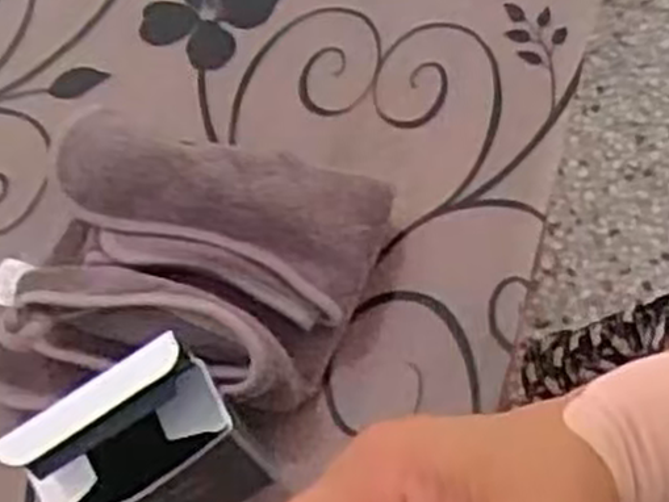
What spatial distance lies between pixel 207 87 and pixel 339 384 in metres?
0.200

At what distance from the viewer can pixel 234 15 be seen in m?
0.606

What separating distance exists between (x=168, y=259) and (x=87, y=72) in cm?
16.0

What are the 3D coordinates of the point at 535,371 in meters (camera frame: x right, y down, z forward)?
(0.116, 0.068, 0.578)

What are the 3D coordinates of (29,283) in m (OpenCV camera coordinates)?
(-0.135, 0.013, 0.476)

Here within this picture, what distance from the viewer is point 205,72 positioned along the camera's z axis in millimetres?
591

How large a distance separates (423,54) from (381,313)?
0.529 feet

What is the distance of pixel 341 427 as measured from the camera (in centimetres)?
48.3

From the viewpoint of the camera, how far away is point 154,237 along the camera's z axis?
49.7cm

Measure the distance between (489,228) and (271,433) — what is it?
0.493 feet

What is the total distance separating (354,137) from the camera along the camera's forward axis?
21.66 inches

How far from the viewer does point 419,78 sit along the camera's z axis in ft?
1.859

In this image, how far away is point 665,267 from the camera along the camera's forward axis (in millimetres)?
923

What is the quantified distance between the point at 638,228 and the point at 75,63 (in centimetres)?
56.4

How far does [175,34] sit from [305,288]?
207mm

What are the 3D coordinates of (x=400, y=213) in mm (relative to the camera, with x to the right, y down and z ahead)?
(35, -20, 527)

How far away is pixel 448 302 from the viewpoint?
1.658 feet

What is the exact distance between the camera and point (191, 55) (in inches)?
23.34
